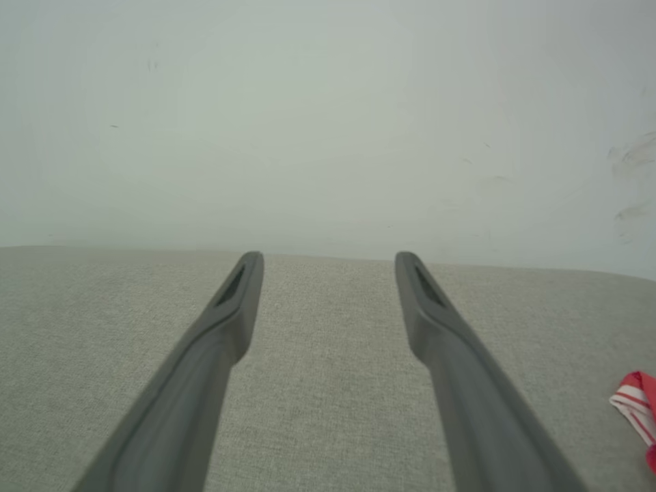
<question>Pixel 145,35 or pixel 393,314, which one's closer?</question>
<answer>pixel 393,314</answer>
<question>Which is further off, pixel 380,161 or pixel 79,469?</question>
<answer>pixel 380,161</answer>
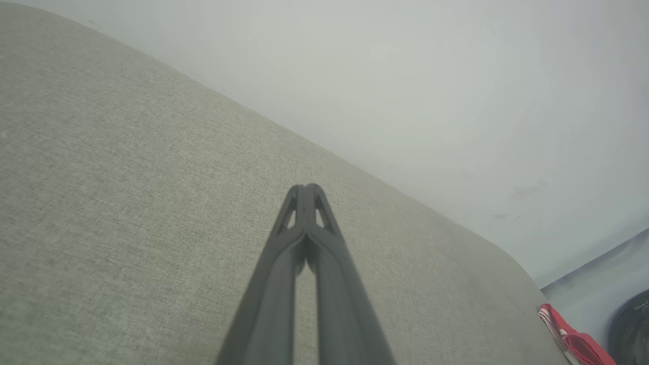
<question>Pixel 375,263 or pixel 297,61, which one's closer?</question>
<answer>pixel 375,263</answer>
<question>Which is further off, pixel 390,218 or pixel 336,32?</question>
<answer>pixel 336,32</answer>
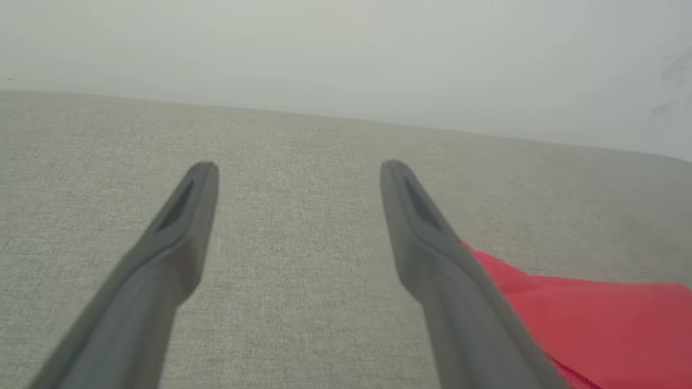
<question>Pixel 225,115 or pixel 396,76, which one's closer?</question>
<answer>pixel 225,115</answer>
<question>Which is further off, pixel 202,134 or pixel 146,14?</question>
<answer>pixel 146,14</answer>
